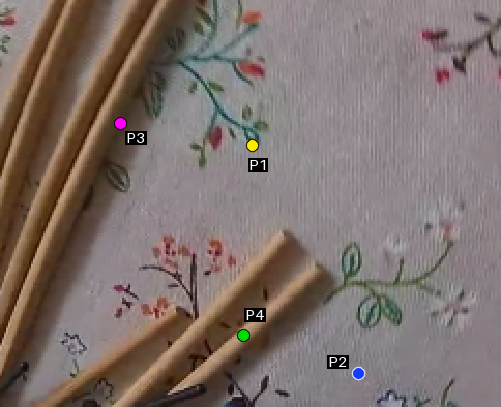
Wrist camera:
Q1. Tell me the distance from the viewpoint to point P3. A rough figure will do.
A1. ~123 mm

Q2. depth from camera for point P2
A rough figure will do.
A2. ~114 mm

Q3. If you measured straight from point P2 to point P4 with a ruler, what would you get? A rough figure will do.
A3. ~33 mm

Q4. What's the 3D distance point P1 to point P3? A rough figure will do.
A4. ~38 mm

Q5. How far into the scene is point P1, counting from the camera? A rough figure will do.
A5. ~113 mm

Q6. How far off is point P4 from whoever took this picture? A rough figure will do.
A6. ~119 mm

